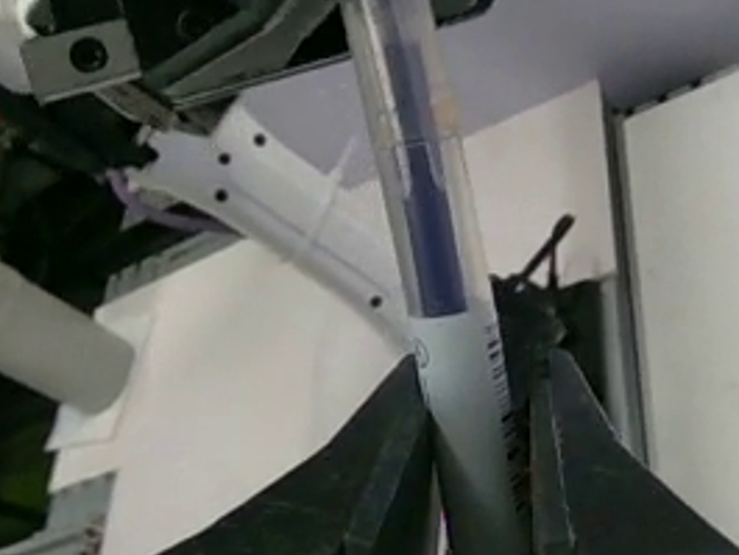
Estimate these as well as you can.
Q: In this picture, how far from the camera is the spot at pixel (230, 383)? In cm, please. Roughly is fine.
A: 98 cm
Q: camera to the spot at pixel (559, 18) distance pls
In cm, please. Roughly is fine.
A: 83 cm
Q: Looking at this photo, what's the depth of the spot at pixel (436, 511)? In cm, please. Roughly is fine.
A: 13 cm
